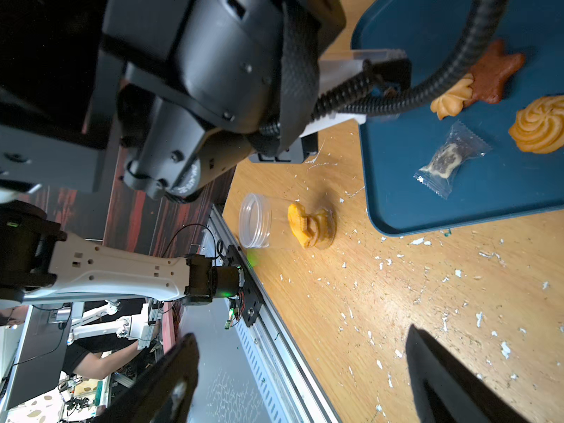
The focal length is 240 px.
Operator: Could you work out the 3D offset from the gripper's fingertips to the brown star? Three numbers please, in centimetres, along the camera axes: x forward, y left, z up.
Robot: (11.0, -16.7, 16.1)
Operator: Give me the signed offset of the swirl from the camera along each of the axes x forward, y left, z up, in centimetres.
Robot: (17.7, -18.6, 6.0)
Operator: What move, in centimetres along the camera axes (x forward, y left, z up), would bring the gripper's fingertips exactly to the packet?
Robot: (12.4, -13.8, 9.4)
